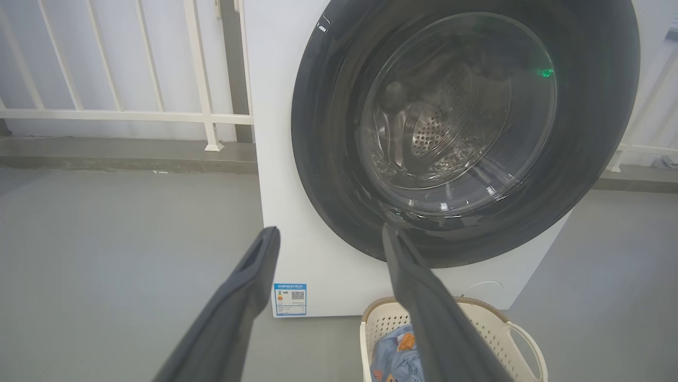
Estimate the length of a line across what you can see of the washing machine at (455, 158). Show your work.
True size ≈ 52.4 cm
Opposite edges: (257, 158), (609, 158)
Size in the image = 609 - 257 = 352 px
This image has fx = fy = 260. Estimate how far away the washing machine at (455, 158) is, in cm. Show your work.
Distance from the camera = focal length * true size / size in the image = 260 * 52.4 / 352 = 38.7 cm
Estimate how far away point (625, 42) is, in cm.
29.9
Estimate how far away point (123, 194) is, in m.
0.912
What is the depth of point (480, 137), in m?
0.445
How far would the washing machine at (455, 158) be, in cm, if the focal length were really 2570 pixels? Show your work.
Distance from the camera = focal length * true size / size in the image = 2570 * 52.4 / 352 = 382.6 cm
